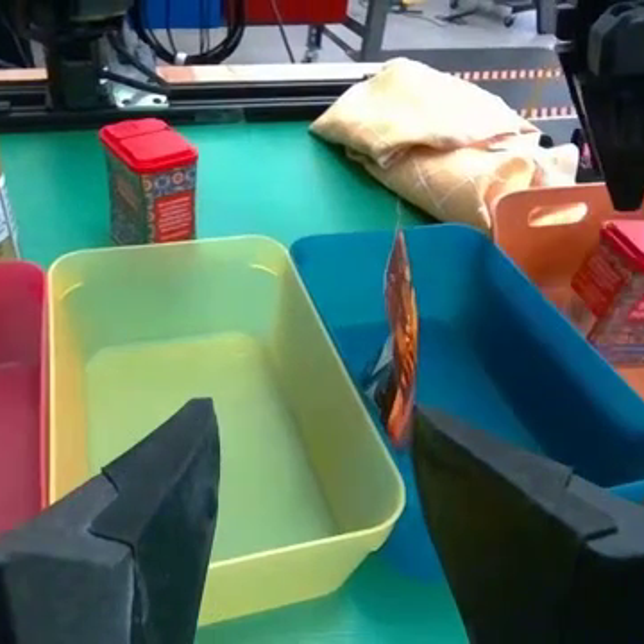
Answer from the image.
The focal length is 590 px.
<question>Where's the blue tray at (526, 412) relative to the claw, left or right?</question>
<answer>right</answer>
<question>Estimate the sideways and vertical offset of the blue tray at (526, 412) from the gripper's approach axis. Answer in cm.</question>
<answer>right by 13.8 cm, down by 10.4 cm</answer>
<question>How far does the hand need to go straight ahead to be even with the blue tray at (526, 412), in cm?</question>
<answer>19.4 cm</answer>
